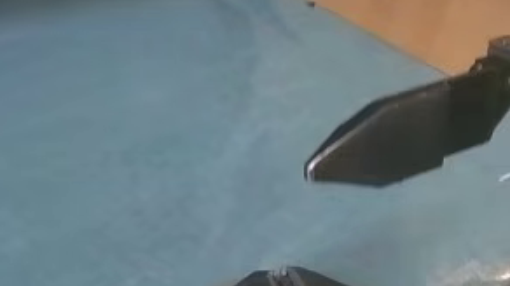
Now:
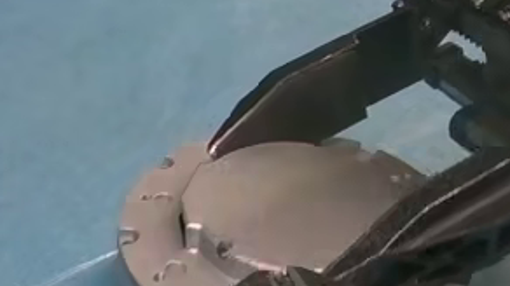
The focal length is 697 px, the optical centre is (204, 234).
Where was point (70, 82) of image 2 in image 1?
[124, 187]
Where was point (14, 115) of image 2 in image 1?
[69, 215]
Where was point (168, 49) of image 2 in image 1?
[218, 165]
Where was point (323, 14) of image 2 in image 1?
hidden
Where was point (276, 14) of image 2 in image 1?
hidden
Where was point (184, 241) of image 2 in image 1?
out of view
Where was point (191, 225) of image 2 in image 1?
out of view
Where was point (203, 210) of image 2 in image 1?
out of view
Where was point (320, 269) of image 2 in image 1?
out of view
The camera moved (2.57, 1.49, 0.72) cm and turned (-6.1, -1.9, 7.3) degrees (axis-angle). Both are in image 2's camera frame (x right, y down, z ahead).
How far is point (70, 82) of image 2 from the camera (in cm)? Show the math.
Match in image 1: (124, 187)
Lens distortion: small
With the camera's turn undone = (124, 187) rotated by (6.1, 1.9, -7.3) degrees = (136, 121)
Shift in x = 136 - 70 = 66 px
Pixels from centre = 136 - 204 = -68 px
Depth = (focal length * move right - pixels from centre * move ahead) / shift = (697 * 2.57 - (-68) * 0.72) / 66 = (1791.29 - (-48.96)) / 66 = 1840.25 / 66 = 27.9 cm
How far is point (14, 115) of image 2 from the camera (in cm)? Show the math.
Match in image 1: (69, 215)
Lens distortion: small
With the camera's turn undone = (69, 215) rotated by (6.1, 1.9, -7.3) degrees = (86, 157)
Shift in x = 86 - 14 = 72 px
Pixels from centre = 86 - 204 = -118 px
Depth = (focal length * move right - pixels from centre * move ahead) / shift = (697 * 2.57 - (-118) * 0.72) / 72 = (1791.29 - (-84.96)) / 72 = 1876.25 / 72 = 26.1 cm
